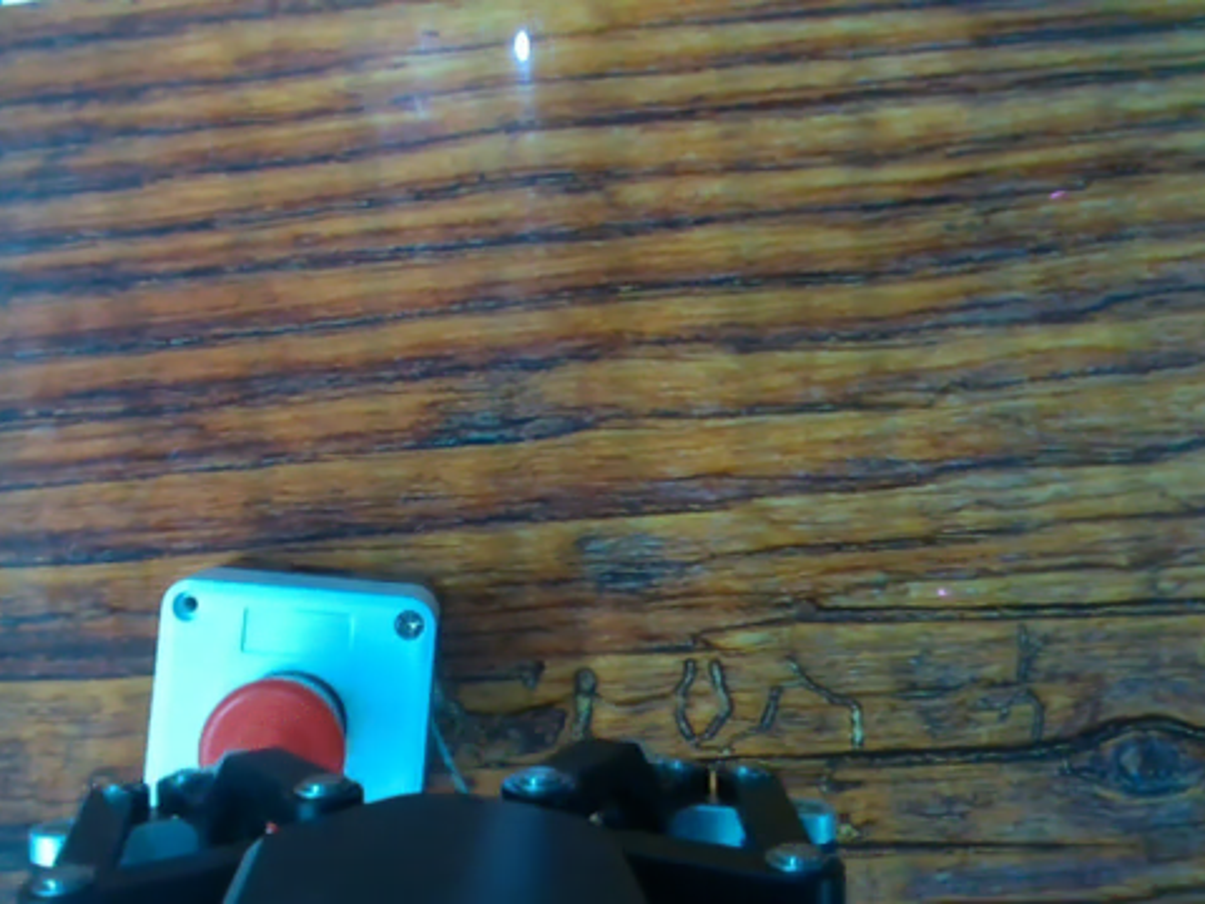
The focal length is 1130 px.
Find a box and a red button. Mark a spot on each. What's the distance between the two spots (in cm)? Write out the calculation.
Box: pixel (299, 646), depth ~ 28.9 cm
Red button: pixel (269, 724), depth ~ 25.8 cm
Gap across the image ~ 1.2 cm
Depth gap = 28.9 - 25.8 = 3.1 cm
Total distance = sqrt(gap across the image**2 + depth gap**2) = sqrt(1.2**2 + 3.1**2) = 3.3 cm
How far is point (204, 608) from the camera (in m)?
0.291
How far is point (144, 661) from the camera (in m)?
0.359
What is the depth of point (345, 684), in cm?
28.8
